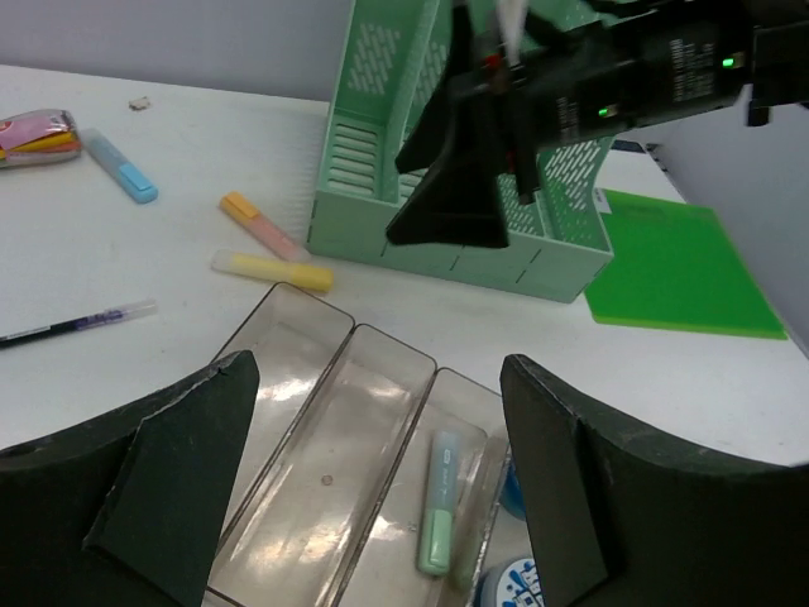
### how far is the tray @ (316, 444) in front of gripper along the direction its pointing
About 0.093 metres.

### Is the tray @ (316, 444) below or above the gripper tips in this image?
Below.

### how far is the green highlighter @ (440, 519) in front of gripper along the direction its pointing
About 0.038 metres.

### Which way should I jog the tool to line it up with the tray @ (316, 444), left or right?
Left.

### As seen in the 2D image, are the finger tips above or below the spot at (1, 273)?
Below.

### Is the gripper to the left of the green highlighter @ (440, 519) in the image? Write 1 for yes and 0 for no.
1

